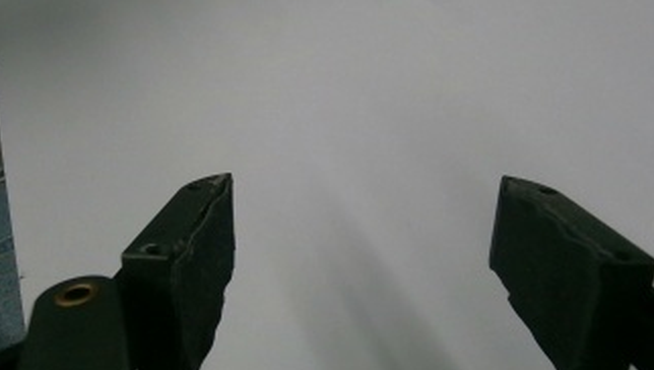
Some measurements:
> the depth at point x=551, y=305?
around 3.1 inches
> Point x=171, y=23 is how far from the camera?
around 12.0 inches
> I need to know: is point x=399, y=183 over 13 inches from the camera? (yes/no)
no
